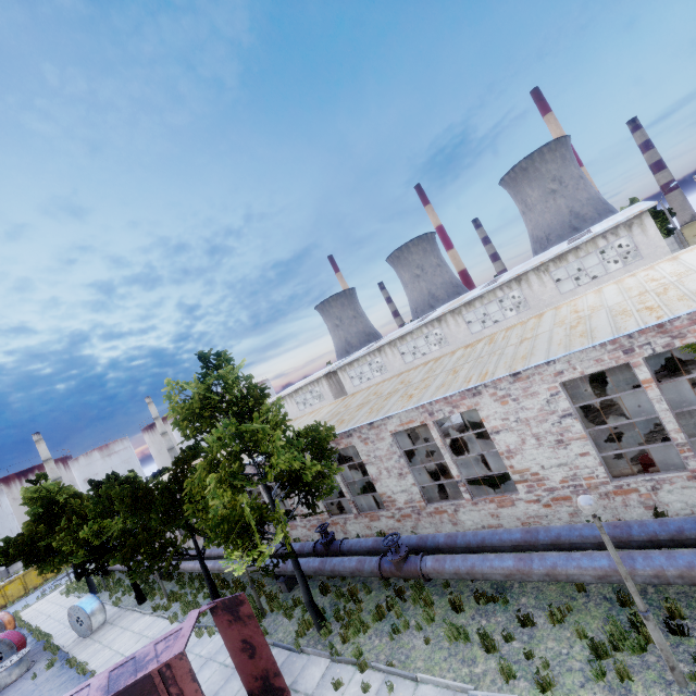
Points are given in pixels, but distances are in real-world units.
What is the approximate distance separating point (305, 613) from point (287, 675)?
96.0 inches

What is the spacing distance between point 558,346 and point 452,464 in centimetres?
540

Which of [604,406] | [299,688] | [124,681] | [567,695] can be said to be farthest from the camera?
[604,406]

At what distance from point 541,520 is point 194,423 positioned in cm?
1196

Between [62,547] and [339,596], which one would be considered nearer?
[339,596]

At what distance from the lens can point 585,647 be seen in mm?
7195

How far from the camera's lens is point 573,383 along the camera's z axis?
17750mm

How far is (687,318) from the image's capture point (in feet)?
26.7

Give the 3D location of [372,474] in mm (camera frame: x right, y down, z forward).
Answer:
(1046, 5418, 14883)

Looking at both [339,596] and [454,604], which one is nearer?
[454,604]

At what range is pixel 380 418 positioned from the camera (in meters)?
13.7

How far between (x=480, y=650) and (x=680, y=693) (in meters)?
3.68

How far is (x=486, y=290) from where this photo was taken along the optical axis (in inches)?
1232

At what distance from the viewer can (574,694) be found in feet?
21.4

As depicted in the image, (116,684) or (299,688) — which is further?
(299,688)

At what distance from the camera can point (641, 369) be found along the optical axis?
29.0 feet

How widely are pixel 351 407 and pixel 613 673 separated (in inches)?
521

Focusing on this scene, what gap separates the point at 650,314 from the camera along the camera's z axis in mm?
8898

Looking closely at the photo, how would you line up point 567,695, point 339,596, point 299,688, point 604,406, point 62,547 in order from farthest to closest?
point 62,547 → point 604,406 → point 339,596 → point 299,688 → point 567,695

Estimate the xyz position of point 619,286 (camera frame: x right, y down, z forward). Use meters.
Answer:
(9.73, -2.20, 12.48)

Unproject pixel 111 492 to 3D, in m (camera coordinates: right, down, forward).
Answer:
(-13.59, 8.28, 20.00)

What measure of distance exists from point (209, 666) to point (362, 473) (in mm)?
14140

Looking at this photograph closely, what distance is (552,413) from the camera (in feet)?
33.7
